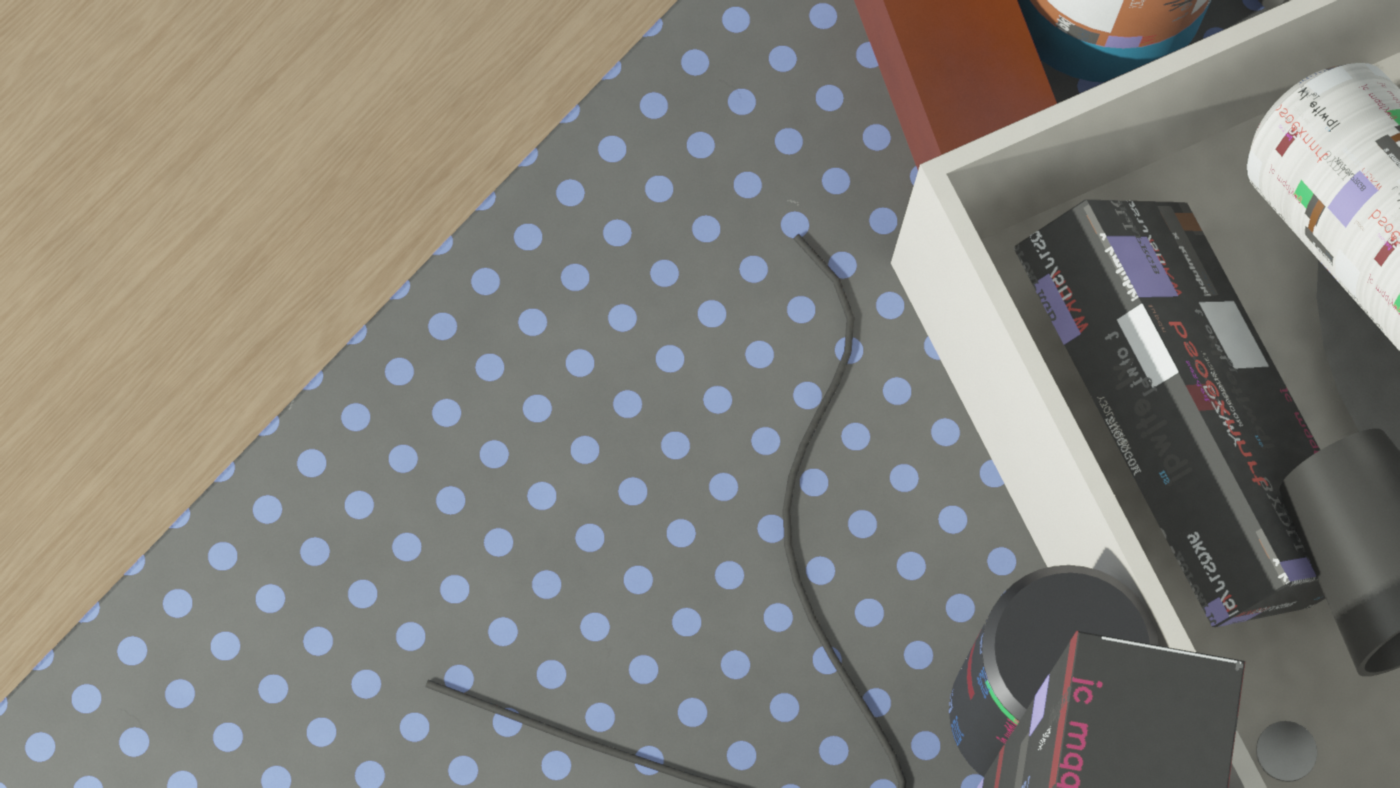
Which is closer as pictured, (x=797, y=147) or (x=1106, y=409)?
(x=1106, y=409)

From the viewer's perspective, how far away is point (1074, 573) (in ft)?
4.62

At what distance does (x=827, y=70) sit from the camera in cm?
159.0

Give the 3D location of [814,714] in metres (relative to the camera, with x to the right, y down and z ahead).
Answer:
(0.046, 0.128, 1.512)

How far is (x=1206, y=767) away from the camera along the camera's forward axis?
3.946 feet

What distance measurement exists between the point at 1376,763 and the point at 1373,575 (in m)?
0.12

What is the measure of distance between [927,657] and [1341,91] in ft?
0.92

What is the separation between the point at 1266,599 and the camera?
144.3cm

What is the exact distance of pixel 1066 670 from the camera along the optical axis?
4.017 ft

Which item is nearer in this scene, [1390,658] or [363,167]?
[1390,658]

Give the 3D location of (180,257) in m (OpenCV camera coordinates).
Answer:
(-0.342, -0.090, 2.494)

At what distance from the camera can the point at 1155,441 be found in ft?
4.79

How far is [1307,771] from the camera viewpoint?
4.952 feet

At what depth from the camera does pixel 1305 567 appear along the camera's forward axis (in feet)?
4.76

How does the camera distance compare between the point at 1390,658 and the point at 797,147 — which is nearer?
the point at 1390,658

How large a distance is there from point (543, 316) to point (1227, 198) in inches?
11.40

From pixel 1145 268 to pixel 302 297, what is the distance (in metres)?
1.10
